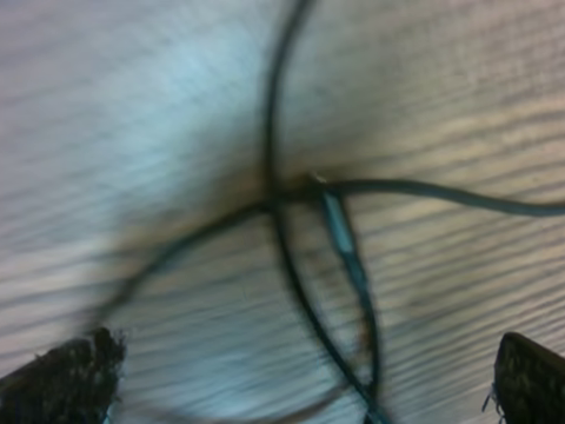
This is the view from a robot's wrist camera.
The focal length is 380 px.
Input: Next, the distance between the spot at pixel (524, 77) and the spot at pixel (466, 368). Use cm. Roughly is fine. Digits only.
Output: 12
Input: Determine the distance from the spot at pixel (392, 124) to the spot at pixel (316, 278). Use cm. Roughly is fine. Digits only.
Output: 6
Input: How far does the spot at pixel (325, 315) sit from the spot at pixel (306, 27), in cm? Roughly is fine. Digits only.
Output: 10
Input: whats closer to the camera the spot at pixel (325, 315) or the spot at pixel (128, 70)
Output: spot at pixel (128, 70)
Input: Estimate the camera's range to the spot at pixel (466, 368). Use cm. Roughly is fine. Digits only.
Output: 16
